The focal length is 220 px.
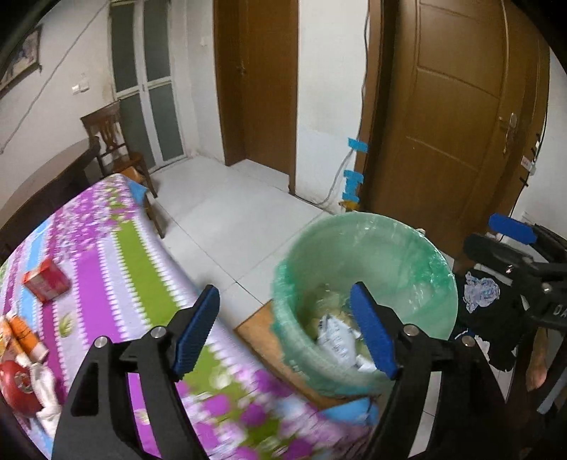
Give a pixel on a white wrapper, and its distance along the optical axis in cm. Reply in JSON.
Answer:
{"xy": [335, 341], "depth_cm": 25.2}

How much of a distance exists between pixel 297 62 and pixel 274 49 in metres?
0.444

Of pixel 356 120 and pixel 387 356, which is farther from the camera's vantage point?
pixel 356 120

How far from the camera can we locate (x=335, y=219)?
0.312m

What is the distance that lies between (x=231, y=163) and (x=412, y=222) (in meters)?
1.724

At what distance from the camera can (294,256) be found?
0.275m

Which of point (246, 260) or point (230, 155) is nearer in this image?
point (246, 260)

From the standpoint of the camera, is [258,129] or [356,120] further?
[258,129]

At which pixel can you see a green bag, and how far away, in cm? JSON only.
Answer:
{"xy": [386, 248], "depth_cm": 32.4}

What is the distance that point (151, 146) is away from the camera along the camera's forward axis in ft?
6.185

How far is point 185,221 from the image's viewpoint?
4.740 feet

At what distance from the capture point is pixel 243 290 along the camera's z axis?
1060mm

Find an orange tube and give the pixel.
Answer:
(27, 336)

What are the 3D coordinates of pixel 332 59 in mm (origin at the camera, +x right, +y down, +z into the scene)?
(250, -941, 863)

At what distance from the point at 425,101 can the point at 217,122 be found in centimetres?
174.9

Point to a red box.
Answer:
(46,280)

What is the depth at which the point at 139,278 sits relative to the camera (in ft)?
0.686

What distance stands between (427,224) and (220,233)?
4.517 feet

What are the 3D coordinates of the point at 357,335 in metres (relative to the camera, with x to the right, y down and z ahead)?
(0.103, 0.145, 0.277)

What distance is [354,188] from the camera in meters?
1.238

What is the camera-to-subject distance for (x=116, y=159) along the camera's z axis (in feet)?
4.997
